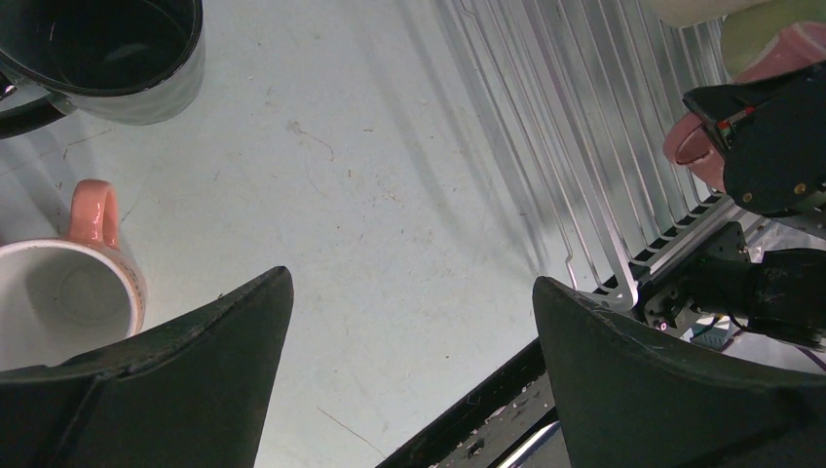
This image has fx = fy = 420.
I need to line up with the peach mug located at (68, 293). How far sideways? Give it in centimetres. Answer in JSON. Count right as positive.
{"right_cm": -20.4}

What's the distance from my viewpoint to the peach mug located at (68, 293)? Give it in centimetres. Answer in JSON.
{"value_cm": 24.6}

